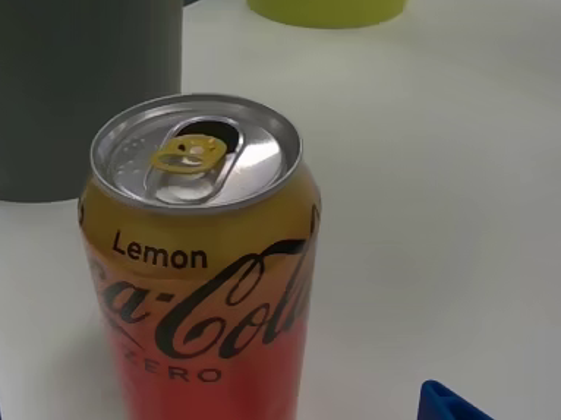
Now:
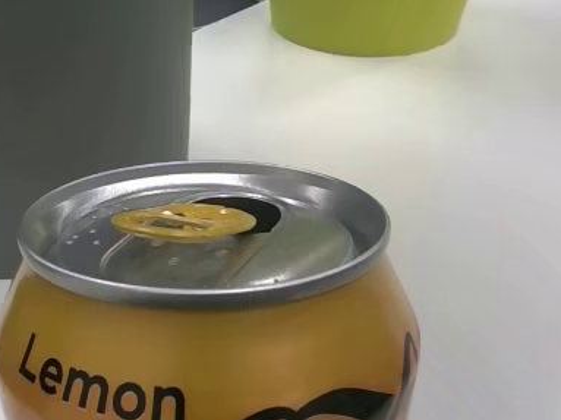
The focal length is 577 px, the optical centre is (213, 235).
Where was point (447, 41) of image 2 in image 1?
[395, 16]
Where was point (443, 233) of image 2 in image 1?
[383, 161]
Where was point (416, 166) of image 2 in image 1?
[365, 113]
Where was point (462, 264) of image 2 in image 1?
[396, 181]
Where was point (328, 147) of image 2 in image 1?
[294, 100]
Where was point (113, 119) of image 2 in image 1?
[125, 68]
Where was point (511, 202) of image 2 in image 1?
[438, 138]
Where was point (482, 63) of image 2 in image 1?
[424, 33]
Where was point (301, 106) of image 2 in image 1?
[271, 69]
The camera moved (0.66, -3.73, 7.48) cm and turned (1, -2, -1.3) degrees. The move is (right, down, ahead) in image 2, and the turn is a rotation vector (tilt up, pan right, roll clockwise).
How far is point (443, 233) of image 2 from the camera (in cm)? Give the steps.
Same point in image 1: (383, 161)
Lens distortion: small
Corrected for the turn = (383, 161) rotated by (-1, 2, 1.3) degrees = (406, 175)
Shift in y = 175 − 233 = -58 px
Pixels from centre = 175 − 235 = -60 px
Depth = (focal length × move down − pixels from centre × move ahead) / shift = (577 × (-3.73) − (-60) × 7.48) / (-58) = (-2152.21 − (-448.8)) / (-58) = -1703.41 / (-58) = 29.4 cm
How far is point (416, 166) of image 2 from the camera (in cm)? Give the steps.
Same point in image 1: (365, 113)
Lens distortion: small
Corrected for the turn = (365, 113) rotated by (-1, 2, 1.3) degrees = (389, 126)
Shift in y = 126 − 166 = -40 px
Pixels from centre = 126 − 235 = -109 px
Depth = (focal length × move down − pixels from centre × move ahead) / shift = (577 × (-3.73) − (-109) × 7.48) / (-40) = (-2152.21 − (-815.32)) / (-40) = -1336.89 / (-40) = 33.4 cm
